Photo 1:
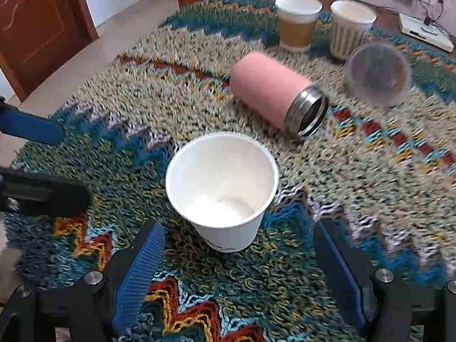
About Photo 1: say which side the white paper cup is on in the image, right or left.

Right

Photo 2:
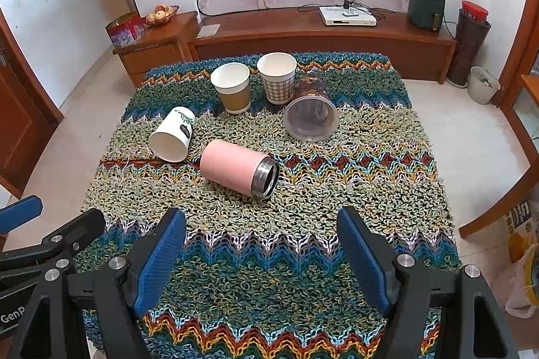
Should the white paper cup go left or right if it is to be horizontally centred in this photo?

Right

